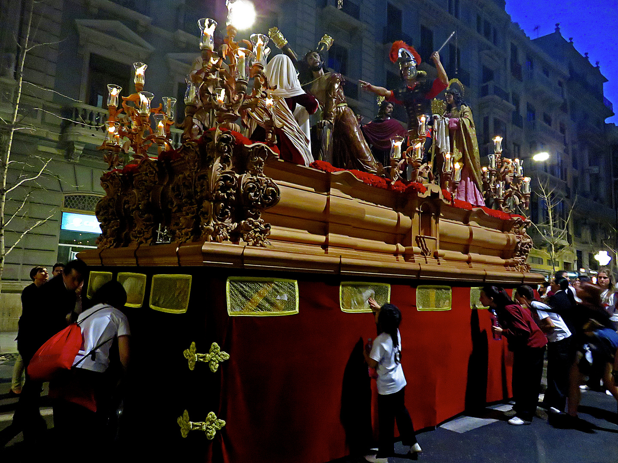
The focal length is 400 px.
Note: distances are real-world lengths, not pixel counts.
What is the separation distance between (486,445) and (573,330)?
2.54 meters

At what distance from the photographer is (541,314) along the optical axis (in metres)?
5.73

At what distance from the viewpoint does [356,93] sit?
17.2m

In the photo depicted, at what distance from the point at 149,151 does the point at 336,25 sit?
32.3 ft

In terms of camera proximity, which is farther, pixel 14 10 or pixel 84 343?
pixel 14 10

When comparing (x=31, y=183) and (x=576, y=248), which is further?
(x=576, y=248)

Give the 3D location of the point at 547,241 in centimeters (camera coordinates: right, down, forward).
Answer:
(1097, 44, 1856)

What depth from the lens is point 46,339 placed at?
4656 millimetres

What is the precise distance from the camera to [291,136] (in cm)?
423

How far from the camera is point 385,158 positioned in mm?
6535

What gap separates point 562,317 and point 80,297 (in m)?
7.07

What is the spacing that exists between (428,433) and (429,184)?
284 centimetres

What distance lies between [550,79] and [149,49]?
93.7ft

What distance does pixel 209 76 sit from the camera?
3168 millimetres

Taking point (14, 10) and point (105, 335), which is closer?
point (105, 335)

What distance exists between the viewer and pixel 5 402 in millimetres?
5336

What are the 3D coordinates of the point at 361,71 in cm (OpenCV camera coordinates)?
(221, -680, 1716)

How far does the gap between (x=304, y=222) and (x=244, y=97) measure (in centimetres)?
123

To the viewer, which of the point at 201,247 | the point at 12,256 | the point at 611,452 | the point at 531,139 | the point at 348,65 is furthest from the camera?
the point at 531,139

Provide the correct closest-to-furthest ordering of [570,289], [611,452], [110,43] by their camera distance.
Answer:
[611,452]
[570,289]
[110,43]

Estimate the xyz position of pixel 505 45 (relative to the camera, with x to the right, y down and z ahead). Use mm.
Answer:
(12617, -11956, 25922)

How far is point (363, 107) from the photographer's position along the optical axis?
17.1 metres

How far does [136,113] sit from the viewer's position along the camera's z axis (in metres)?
4.49
